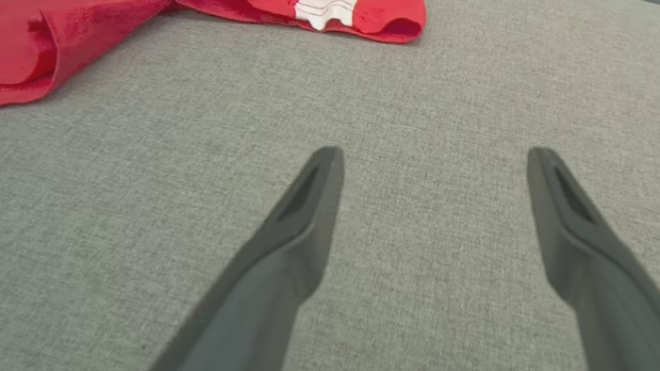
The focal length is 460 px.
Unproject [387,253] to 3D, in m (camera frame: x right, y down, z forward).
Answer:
(0.024, 0.027, 0.185)

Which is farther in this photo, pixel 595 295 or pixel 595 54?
pixel 595 54

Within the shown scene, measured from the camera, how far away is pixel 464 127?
226 millimetres

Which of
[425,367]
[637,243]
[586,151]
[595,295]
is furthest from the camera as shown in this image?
[586,151]

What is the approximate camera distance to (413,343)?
166 mm

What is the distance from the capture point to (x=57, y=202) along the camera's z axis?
20.5 cm

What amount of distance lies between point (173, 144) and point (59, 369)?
0.313 feet

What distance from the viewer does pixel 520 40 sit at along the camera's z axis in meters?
0.28

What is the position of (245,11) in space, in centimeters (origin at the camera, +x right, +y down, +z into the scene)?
(-5.1, -10.7, 28.6)

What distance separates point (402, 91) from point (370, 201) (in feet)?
0.25

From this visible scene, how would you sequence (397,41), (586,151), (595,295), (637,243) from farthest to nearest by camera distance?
(397,41), (586,151), (637,243), (595,295)

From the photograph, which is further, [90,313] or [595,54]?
[595,54]

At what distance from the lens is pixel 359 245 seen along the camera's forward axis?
0.617 ft

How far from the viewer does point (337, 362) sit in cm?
16.4

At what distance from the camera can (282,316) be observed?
8.1 cm

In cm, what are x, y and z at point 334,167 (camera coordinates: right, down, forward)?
(0.1, -0.4, 9.9)

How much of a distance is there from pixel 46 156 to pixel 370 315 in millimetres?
155

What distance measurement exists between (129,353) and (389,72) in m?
0.18

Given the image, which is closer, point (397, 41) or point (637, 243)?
point (637, 243)

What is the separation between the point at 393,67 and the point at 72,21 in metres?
0.16

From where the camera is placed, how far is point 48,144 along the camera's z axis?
22.4 cm

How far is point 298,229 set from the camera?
3.35 inches
